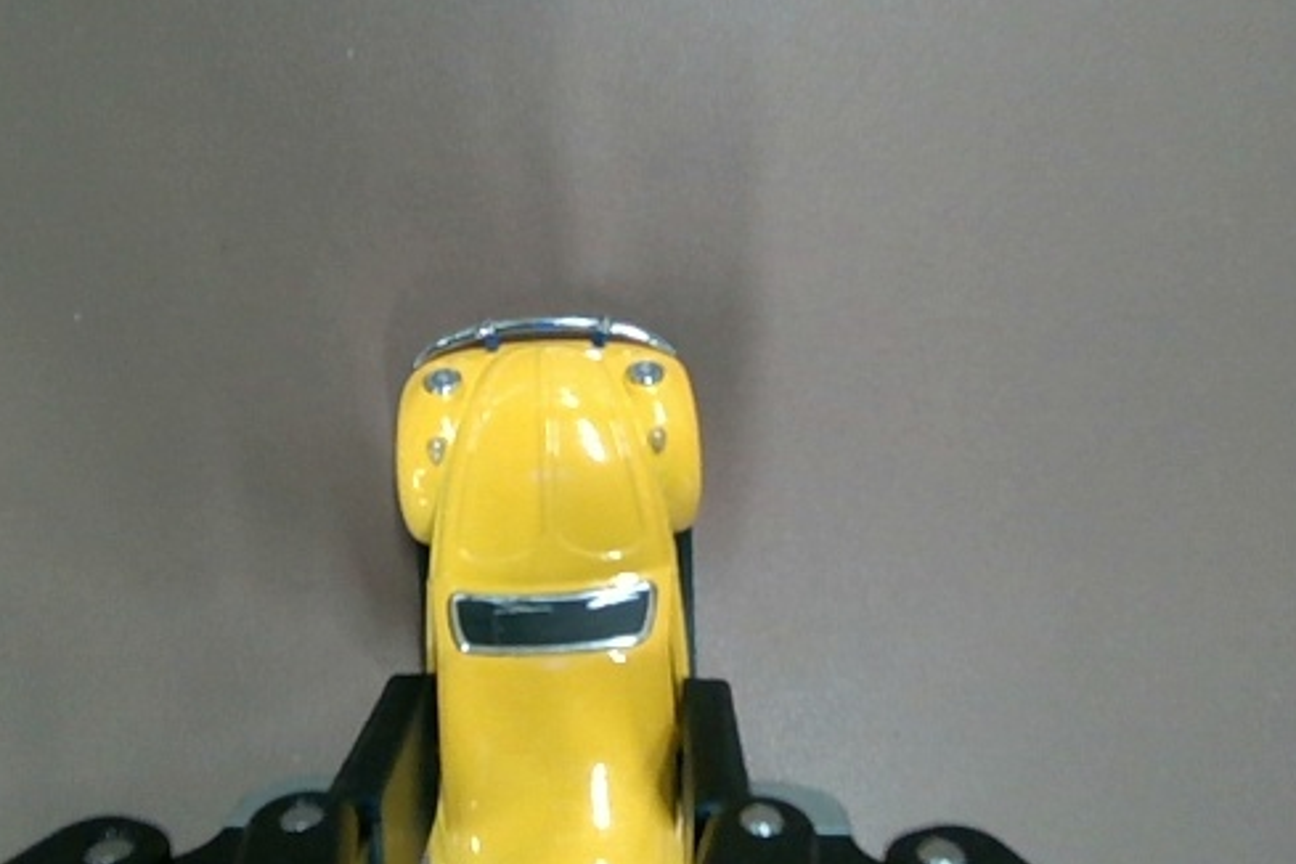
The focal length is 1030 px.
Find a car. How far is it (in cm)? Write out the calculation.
Position in the image: (547, 640)
Opposite edges: (425, 650), (690, 650)
Span in pixels = 690 - 425 = 265 px
Real span ≈ 3.7 cm
Depth = focal length * real span / span in pixels = 1030 * 3.7 / 265 = 14.4 cm
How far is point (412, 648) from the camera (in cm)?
17.4
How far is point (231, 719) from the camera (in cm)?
17.3
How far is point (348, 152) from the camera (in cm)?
16.3
